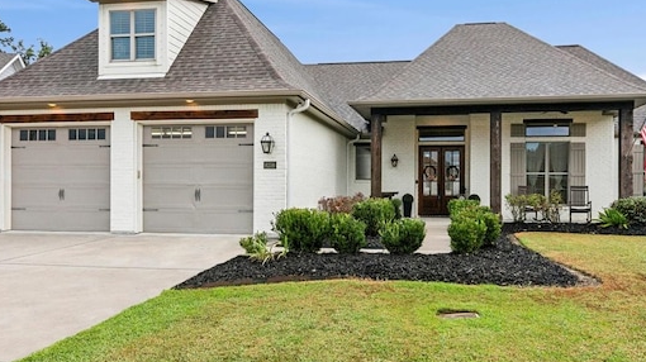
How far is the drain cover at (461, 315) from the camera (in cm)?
437.1
